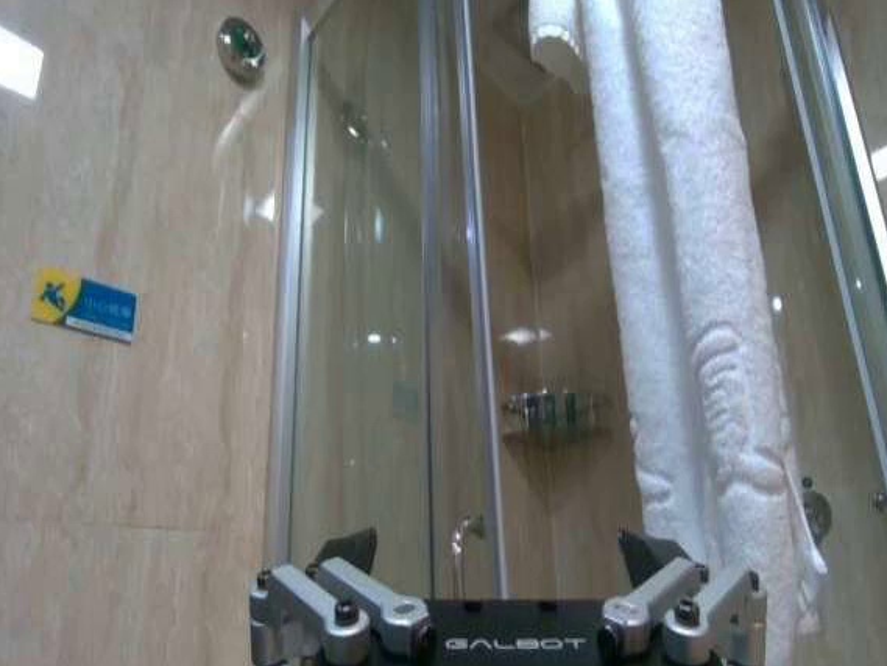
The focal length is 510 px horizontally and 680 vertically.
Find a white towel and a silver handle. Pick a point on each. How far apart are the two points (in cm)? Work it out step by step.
White towel: pixel (714, 462), depth ≈ 40.4 cm
Silver handle: pixel (473, 524), depth ≈ 58.9 cm
Offset across the image ≈ 20.8 cm
Depth offset = 58.9 - 40.4 = 18.5 cm
Distance = √(offset across the image² + depth offset²) = √(20.8² + 18.5²) = 27.8 cm
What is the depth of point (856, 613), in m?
0.919
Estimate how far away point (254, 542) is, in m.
0.823
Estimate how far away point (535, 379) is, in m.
1.455
